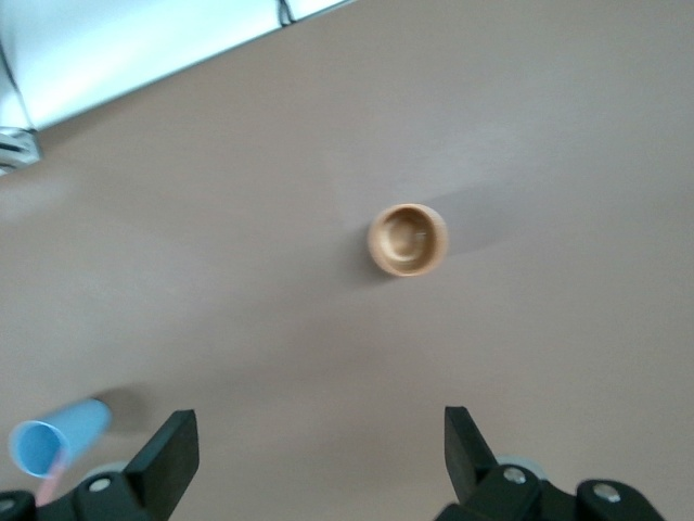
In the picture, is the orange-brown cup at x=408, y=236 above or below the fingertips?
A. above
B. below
A
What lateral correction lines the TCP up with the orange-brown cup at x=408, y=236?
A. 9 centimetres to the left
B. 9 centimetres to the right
B
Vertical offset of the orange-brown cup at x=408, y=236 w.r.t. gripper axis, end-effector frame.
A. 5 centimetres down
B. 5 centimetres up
B
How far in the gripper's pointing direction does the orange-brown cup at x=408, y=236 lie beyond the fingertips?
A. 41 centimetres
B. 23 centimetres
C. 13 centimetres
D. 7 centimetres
A
